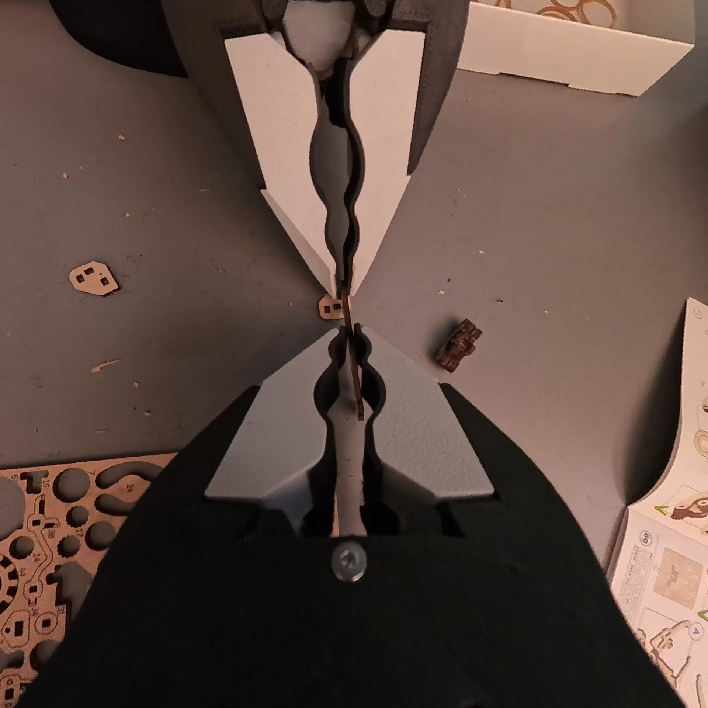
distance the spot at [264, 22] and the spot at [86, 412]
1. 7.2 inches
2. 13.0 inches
1
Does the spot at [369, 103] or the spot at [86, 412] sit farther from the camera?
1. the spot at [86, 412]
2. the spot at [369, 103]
1
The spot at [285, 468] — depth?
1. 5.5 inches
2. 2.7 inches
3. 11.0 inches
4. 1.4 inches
2
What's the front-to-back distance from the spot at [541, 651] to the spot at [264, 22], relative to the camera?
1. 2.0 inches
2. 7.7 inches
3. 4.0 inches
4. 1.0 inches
1
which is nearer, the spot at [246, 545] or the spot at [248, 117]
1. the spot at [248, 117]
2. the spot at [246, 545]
2
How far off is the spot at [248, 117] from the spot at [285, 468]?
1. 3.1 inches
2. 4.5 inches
2
